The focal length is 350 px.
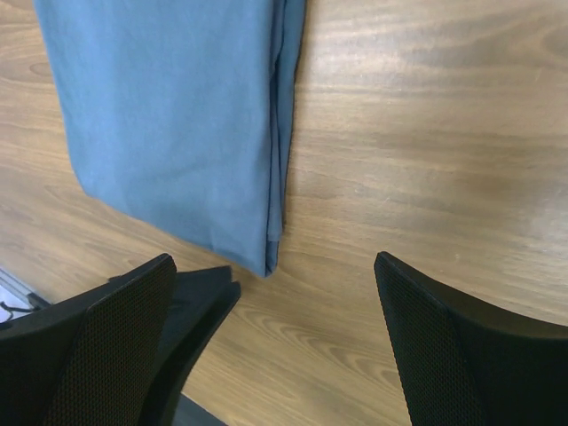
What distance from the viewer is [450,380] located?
0.082 meters

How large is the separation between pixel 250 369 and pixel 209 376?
0.080 m

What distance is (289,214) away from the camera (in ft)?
0.809

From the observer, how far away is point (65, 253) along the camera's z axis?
49.9cm

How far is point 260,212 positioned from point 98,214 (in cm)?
25.8

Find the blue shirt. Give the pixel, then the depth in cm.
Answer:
(177, 115), 24.6 cm

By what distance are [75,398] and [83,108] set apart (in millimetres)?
294

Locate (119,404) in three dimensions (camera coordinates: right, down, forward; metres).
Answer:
(-0.049, 0.055, 0.102)

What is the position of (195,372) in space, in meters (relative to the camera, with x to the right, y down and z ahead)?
(-0.105, 0.183, 0.408)

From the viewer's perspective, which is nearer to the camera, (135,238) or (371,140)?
(371,140)

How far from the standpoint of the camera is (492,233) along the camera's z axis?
17.9cm

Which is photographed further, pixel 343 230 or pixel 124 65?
pixel 124 65

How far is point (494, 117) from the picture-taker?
16.1 centimetres

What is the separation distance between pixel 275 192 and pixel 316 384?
0.572 ft

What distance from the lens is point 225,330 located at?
0.343 m

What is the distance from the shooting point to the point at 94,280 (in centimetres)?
47.4

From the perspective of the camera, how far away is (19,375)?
0.065 metres
